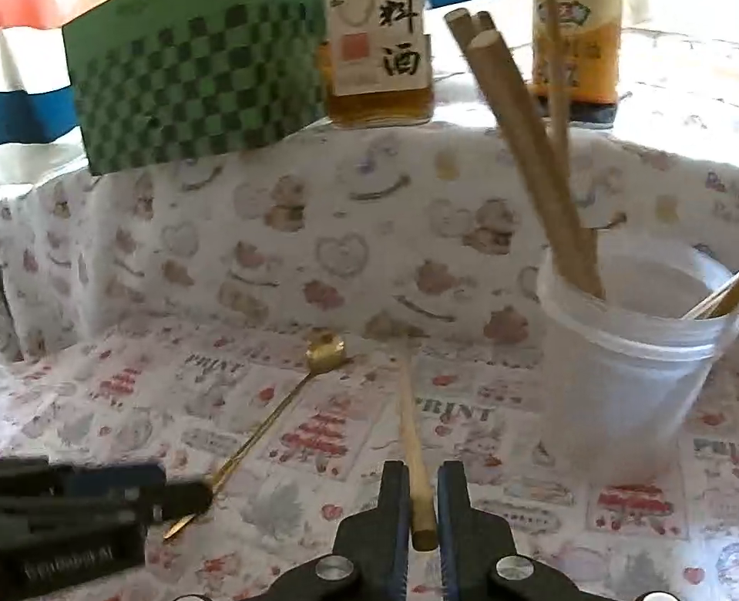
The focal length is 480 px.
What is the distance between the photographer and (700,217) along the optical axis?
22.5 cm

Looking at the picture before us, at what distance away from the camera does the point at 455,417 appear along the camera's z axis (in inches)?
10.34

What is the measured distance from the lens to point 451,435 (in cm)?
25.1

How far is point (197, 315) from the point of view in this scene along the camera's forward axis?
0.392 metres

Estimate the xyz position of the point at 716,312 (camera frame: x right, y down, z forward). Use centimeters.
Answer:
(14.1, 0.1, 15.6)

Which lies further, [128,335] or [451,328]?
[128,335]

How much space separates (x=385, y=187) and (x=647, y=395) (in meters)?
0.191

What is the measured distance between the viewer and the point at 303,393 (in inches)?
11.67

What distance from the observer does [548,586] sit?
6.5cm

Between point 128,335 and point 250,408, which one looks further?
point 128,335

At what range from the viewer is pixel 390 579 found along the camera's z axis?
0.241 ft

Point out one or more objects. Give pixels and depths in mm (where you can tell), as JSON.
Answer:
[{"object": "translucent cup", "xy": [630, 403], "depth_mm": 173}, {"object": "green checkered box", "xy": [190, 87], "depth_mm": 266}, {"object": "wooden chopstick", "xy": [408, 417]}]

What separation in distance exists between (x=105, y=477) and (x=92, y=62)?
0.281 m

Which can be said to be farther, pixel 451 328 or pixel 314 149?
pixel 451 328

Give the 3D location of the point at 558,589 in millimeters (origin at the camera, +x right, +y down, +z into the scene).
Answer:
(31, 48, 64)

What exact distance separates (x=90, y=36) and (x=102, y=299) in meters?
0.251

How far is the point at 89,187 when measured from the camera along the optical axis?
0.367 meters

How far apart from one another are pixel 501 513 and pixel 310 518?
92mm
